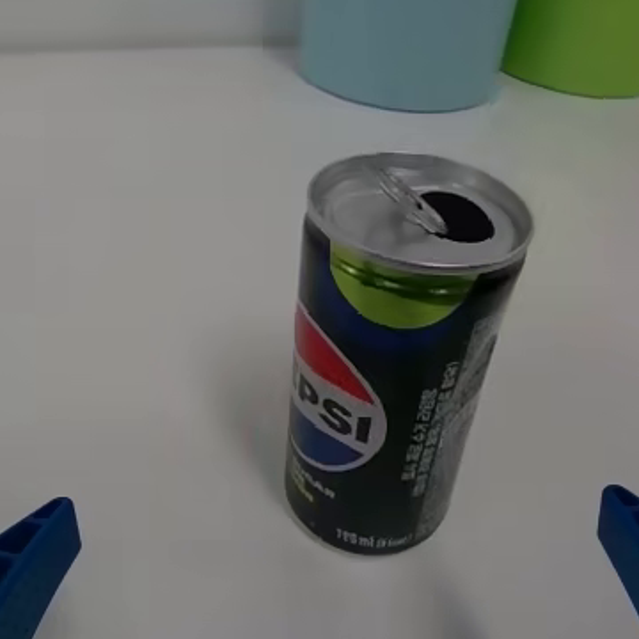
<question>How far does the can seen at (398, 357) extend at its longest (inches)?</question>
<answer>It measures roughly 4.3in.</answer>
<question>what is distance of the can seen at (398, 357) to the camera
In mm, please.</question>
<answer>Around 153mm.</answer>
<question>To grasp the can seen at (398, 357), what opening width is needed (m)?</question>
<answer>Just about 0.050m.</answer>
